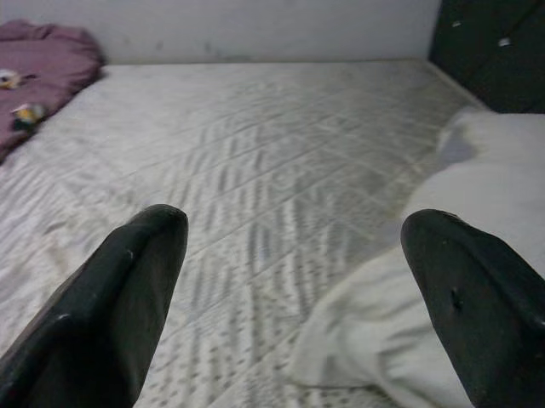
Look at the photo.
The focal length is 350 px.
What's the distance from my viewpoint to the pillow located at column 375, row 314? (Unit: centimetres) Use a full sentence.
The distance from the camera to the pillow located at column 375, row 314 is 34.7 centimetres.
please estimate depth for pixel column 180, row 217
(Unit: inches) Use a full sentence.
Looking through the camera, pixel column 180, row 217 is about 3.8 inches away.
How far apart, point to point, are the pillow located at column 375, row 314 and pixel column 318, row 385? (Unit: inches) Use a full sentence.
Taking depth into account, the pillow located at column 375, row 314 and pixel column 318, row 385 are 4.1 inches apart.
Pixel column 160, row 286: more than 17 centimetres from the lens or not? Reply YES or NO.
NO
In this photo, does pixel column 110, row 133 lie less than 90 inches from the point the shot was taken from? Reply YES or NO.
YES
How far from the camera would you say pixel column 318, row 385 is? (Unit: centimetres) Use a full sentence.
Pixel column 318, row 385 sits 37.5 centimetres from the camera.
